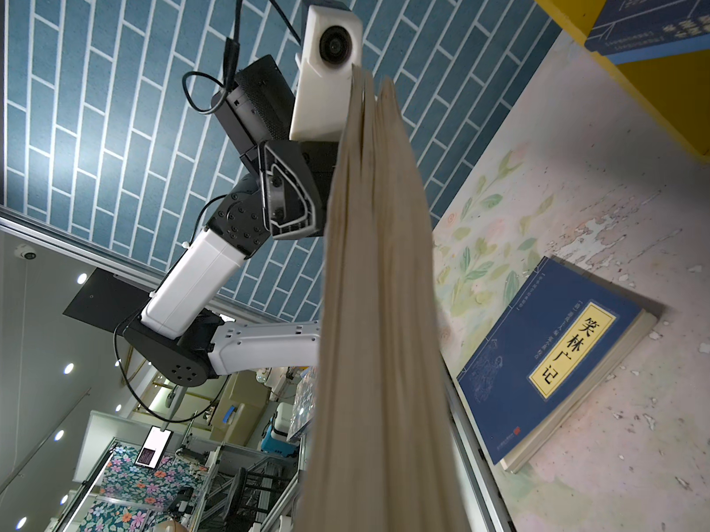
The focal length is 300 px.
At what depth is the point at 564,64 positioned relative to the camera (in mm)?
483

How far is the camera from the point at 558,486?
0.830 feet

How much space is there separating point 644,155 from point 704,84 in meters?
0.089

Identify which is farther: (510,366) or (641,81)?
(510,366)

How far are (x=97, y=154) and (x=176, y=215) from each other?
6.55 inches

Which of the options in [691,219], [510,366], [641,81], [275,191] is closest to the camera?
[275,191]

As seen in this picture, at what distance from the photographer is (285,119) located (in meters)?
0.260

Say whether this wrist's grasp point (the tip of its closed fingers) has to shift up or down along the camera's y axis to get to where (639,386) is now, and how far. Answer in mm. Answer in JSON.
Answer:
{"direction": "down", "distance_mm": 37}

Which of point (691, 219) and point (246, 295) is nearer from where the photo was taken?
point (691, 219)

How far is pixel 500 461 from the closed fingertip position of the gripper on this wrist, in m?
0.285

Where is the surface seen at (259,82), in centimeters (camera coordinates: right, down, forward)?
(-7.6, -13.8, 24.9)

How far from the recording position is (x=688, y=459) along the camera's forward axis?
19.2 centimetres

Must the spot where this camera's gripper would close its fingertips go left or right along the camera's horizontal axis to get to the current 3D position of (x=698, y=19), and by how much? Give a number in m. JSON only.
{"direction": "right", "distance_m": 0.164}

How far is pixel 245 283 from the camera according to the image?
75.4 centimetres

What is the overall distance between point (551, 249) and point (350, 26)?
0.323 metres

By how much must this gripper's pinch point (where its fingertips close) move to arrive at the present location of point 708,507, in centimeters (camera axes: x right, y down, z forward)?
(22.0, 8.7, 8.3)

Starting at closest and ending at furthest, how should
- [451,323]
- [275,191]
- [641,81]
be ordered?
[275,191], [641,81], [451,323]

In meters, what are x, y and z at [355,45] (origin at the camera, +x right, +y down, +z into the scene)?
(0.001, -0.123, 0.185)

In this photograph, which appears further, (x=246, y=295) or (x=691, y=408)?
(x=246, y=295)

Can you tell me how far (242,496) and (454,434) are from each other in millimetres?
382

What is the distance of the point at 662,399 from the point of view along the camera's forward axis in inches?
8.50

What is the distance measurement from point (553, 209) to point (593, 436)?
250 mm

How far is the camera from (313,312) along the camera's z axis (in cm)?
80.6

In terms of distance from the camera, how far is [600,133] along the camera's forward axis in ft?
1.203

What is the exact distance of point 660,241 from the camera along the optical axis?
261mm

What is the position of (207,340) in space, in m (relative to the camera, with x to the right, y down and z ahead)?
(-0.200, 0.096, 0.407)
